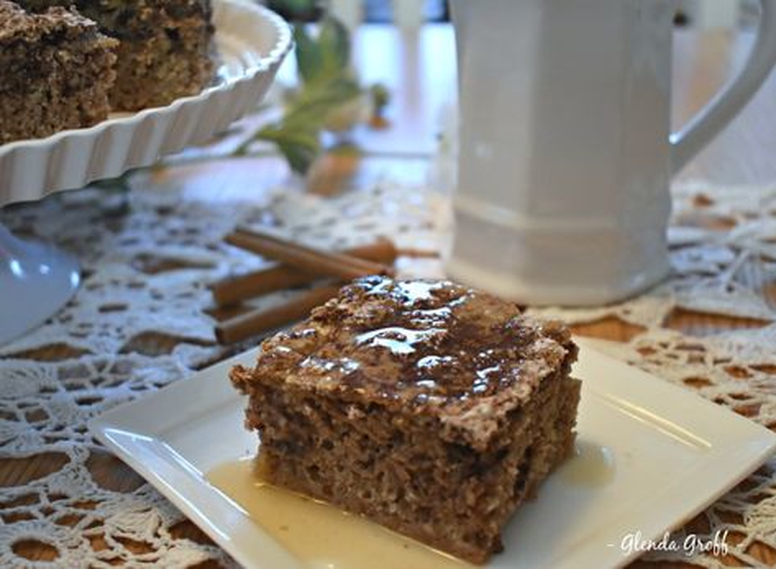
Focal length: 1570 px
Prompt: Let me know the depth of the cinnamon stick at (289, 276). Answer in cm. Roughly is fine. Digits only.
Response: 53

